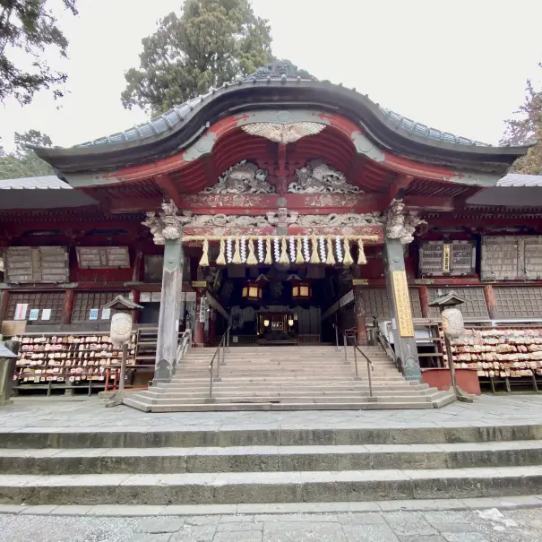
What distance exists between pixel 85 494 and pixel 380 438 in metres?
3.71

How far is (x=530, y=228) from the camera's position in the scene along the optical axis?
11016mm

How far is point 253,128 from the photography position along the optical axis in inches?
312

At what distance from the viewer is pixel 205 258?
807 cm

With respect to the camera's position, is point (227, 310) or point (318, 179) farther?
point (227, 310)

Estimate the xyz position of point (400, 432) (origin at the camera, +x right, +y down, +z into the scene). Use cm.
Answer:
(181, 224, 470)

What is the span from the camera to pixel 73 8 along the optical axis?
7.63 m

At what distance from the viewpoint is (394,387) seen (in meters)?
7.02

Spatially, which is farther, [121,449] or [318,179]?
[318,179]

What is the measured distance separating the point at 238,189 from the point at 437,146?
4873 mm

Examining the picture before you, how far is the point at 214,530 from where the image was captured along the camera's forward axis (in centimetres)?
323

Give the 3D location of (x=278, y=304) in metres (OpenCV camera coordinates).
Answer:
(0.36, 1.64, 16.83)

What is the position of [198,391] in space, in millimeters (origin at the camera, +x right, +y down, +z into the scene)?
(-1469, 2447, 6873)

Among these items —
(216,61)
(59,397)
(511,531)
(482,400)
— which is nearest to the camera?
(511,531)

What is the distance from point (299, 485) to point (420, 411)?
132 inches

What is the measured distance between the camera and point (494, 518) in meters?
3.39

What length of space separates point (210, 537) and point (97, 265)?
9.74 m

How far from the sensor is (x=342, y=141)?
8384 millimetres

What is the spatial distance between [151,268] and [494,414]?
956cm

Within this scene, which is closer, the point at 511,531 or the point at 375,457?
the point at 511,531

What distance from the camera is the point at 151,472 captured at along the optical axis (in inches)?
166

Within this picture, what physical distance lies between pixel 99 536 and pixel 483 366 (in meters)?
10.1

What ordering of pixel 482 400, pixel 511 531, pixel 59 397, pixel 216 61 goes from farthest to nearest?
pixel 216 61 > pixel 59 397 > pixel 482 400 > pixel 511 531
